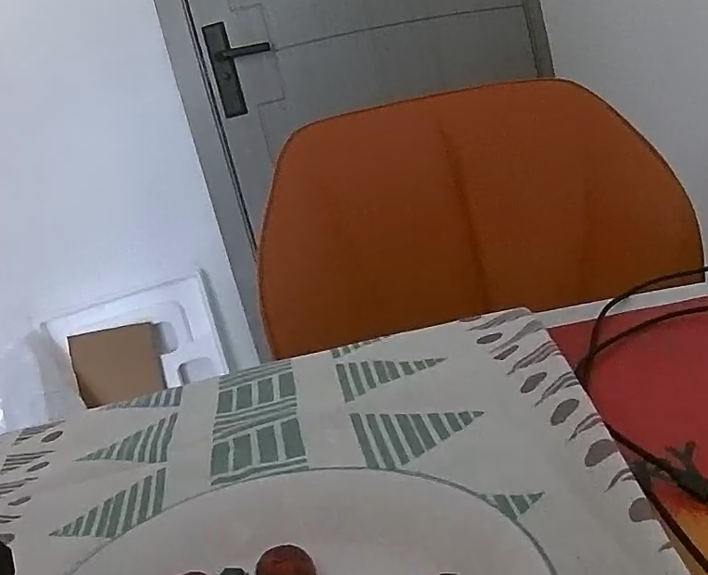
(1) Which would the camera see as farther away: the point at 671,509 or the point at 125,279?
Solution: The point at 125,279.
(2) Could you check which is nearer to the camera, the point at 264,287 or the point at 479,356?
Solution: The point at 479,356.
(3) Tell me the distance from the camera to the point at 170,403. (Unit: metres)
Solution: Roughly 0.487 meters.
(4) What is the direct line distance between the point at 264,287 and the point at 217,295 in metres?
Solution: Roughly 1.067 meters.
